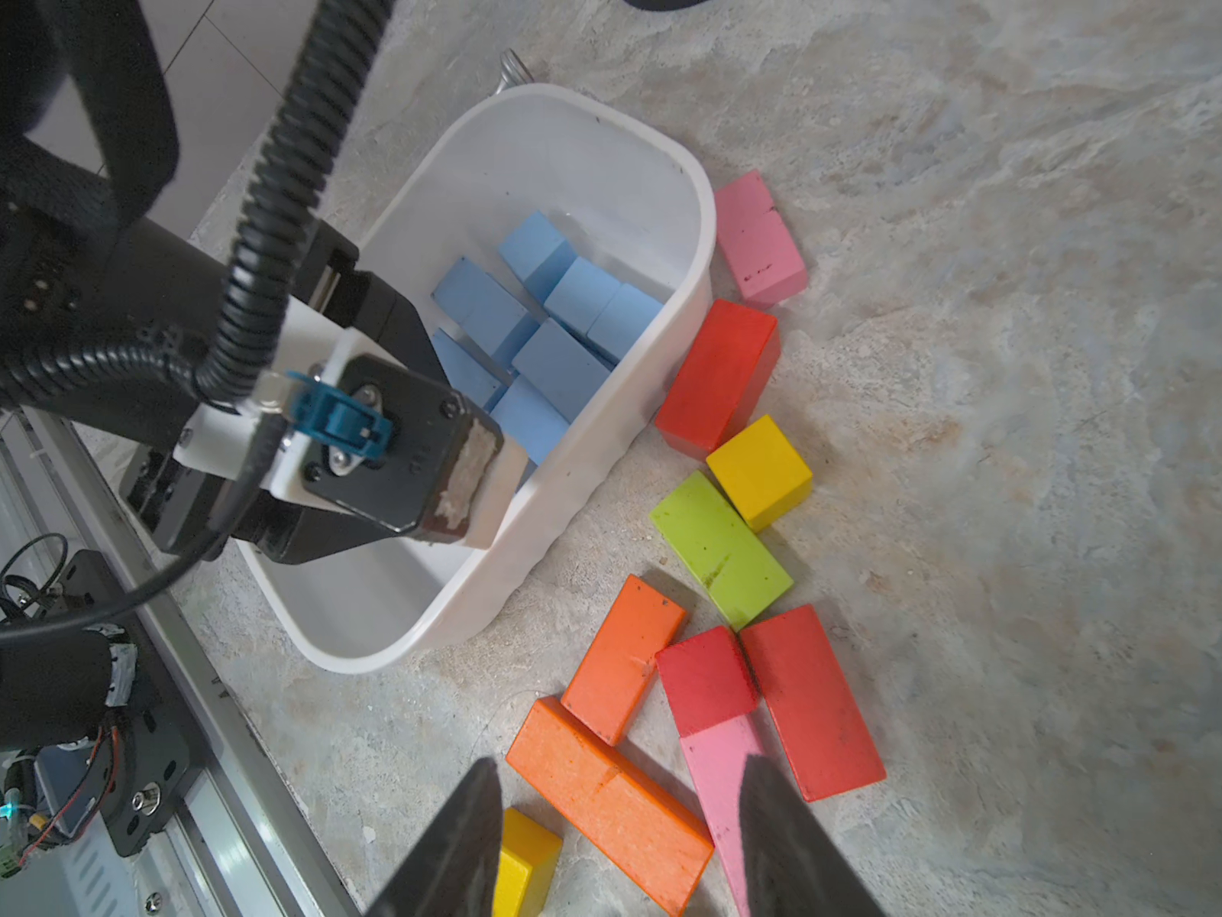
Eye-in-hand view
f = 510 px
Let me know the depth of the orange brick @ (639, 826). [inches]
7.9 inches
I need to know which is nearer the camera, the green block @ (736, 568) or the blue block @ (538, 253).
The green block
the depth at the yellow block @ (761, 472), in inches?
8.0 inches
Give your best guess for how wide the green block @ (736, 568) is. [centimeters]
3.0 centimeters
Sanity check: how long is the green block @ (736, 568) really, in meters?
0.059 meters
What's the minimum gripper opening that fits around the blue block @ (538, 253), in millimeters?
31 millimeters
